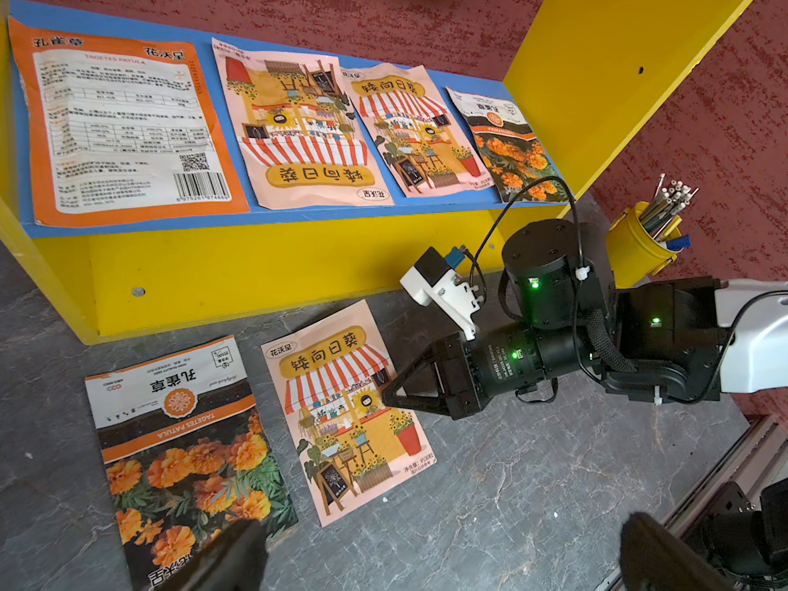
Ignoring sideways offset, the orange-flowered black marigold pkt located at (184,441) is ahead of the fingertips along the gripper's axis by 17.5 centimetres.
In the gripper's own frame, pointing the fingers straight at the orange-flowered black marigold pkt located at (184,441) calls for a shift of 21.5 centimetres to the left and 13.6 centimetres down.
